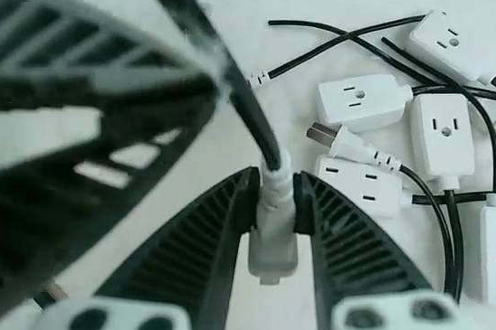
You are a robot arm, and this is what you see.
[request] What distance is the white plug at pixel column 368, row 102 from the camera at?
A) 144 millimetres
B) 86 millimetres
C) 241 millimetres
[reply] C)
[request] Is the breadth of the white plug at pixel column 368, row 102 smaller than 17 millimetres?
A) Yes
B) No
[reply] B)
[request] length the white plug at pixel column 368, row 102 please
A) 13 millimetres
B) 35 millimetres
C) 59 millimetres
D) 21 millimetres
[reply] C)
